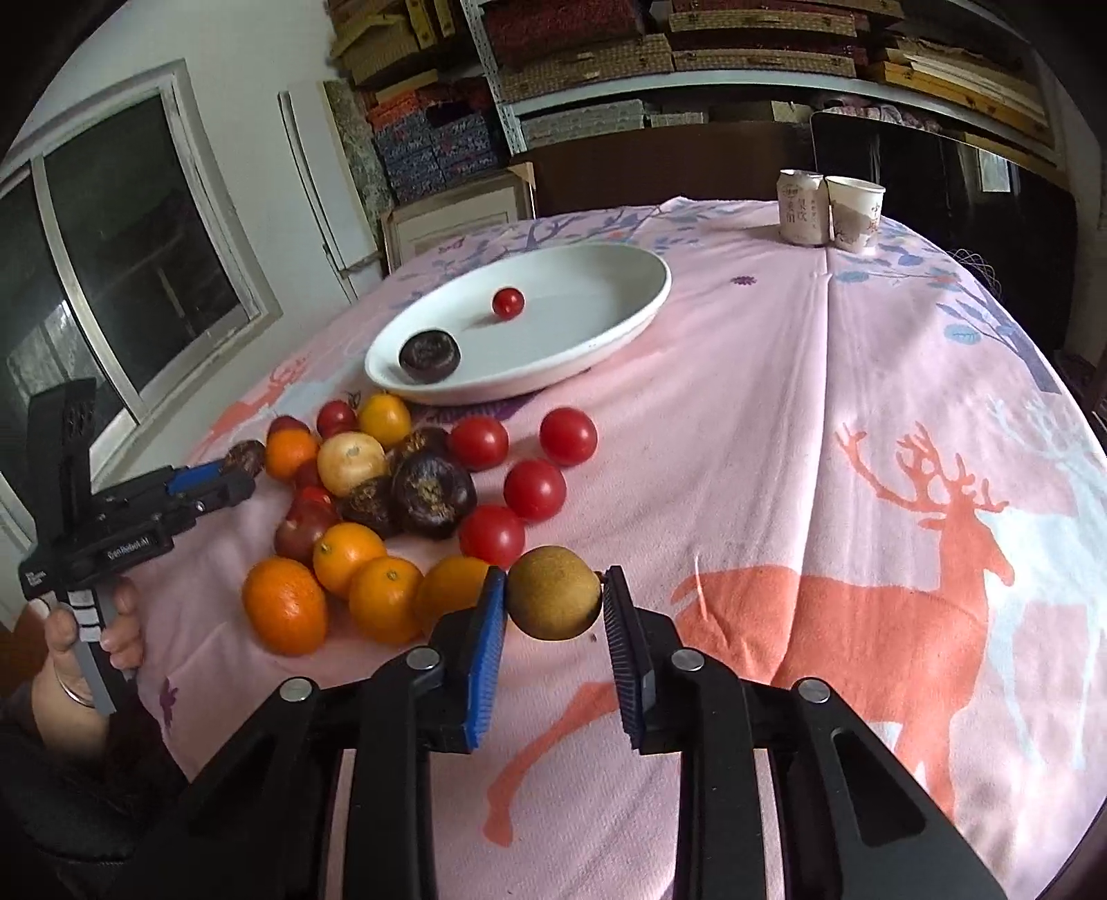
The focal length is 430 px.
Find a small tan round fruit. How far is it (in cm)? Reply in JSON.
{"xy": [553, 592], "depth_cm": 10.8}
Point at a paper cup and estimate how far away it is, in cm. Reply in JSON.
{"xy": [857, 216], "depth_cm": 31.8}
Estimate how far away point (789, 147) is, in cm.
78.3
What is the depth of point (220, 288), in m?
1.009
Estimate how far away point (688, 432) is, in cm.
21.8
